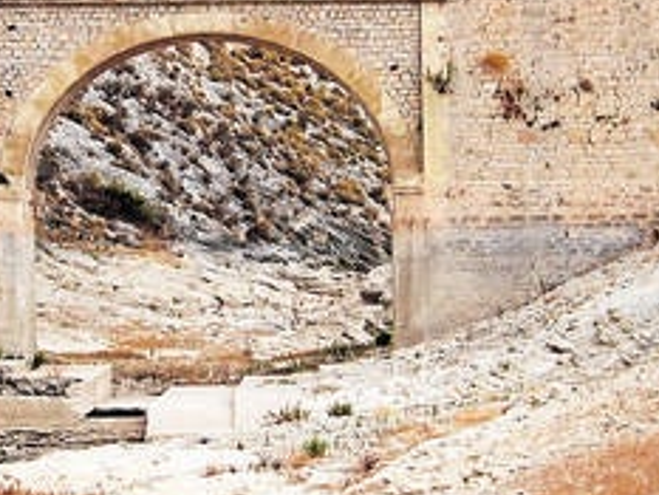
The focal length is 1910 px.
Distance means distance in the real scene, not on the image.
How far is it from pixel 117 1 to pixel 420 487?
1596cm

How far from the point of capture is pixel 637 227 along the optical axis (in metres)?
33.1

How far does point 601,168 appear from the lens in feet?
109

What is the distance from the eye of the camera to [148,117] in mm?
52749

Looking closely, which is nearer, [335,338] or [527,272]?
[527,272]

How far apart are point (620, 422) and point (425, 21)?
1455 cm

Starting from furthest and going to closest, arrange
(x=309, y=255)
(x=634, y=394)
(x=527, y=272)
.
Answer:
(x=309, y=255) → (x=527, y=272) → (x=634, y=394)

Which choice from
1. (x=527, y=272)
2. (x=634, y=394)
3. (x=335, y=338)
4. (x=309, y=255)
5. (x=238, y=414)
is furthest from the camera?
(x=309, y=255)

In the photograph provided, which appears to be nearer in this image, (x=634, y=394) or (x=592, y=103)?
(x=634, y=394)

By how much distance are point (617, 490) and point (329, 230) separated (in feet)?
125

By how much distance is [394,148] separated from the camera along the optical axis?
33432 millimetres

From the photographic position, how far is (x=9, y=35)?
3350 centimetres

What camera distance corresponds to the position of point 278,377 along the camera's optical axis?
31.7 meters

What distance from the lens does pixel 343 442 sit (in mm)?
22640

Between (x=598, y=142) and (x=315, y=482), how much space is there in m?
14.3

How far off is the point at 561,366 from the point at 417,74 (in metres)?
8.59

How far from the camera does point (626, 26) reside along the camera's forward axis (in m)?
33.4

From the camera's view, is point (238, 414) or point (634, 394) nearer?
point (634, 394)

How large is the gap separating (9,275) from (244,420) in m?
8.38

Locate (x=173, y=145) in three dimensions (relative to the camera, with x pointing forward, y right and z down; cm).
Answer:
(5239, -427, -280)

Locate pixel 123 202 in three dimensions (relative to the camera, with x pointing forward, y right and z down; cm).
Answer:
(4864, -527, -116)

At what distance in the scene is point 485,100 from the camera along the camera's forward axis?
33.4m

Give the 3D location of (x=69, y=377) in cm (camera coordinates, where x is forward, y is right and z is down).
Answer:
(2956, -404, 203)
